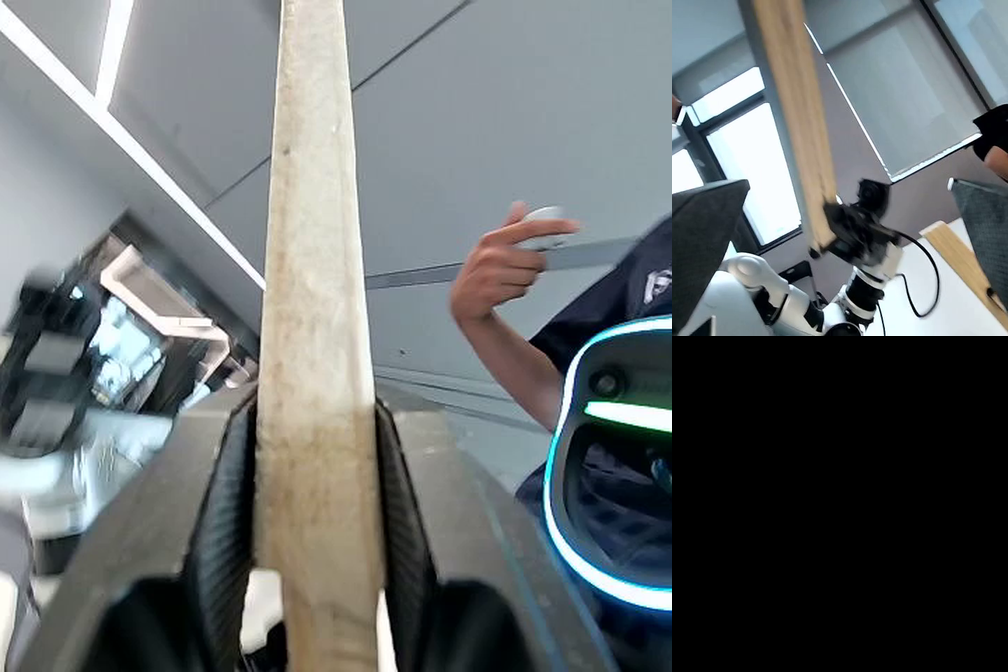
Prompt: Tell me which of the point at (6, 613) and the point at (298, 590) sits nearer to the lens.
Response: The point at (298, 590)

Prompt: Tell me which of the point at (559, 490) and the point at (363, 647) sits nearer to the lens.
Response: The point at (363, 647)

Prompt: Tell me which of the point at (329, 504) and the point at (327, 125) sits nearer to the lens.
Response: The point at (329, 504)

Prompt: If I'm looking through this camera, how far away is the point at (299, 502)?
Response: Around 2.8 inches

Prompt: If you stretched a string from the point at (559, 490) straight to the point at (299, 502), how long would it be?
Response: Around 7.4 inches

